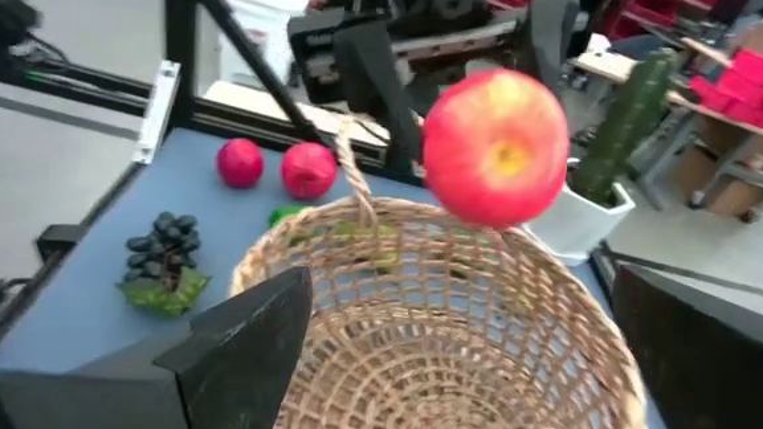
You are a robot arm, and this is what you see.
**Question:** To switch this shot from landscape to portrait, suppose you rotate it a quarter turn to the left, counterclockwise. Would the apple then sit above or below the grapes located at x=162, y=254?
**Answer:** Above.

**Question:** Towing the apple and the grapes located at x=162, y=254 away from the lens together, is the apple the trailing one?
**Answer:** Yes.

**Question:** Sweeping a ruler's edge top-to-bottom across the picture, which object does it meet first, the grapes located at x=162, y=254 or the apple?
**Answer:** The apple.

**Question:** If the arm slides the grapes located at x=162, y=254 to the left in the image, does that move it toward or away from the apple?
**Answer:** Away from.

